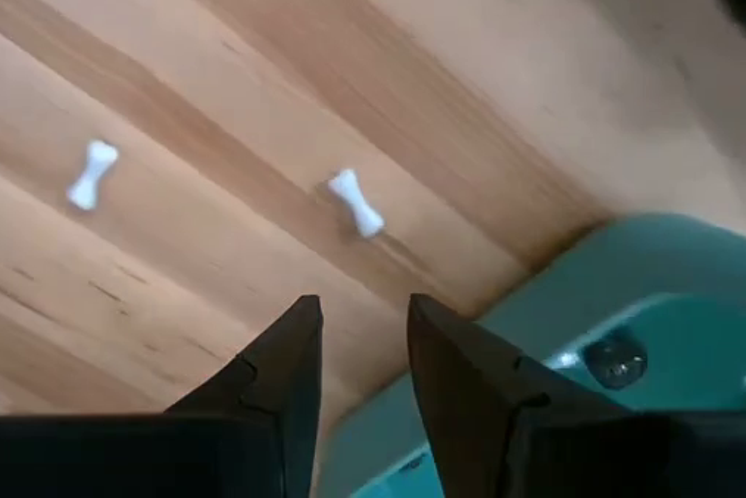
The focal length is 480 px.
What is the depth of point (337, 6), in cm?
13.8
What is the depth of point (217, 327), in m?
0.19
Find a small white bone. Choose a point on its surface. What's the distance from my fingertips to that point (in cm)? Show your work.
Where the fingertips would meet: at (371, 314), depth: about 10.9 cm
Small white bone: at (343, 183), depth: about 16.3 cm
Forward = object depth - fingertip depth = 16.3 - 10.9 = 5.4 cm
Right of the fingertips: about -0.4 cm
Down from the fingertips: about -3.5 cm
Straight-line distance = sqrt(forward^2 + right^2 + down^2) = sqrt(5.4^2 + (-0.4)^2 + (-3.5)^2) = 6.4 cm
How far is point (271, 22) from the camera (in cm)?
14.0
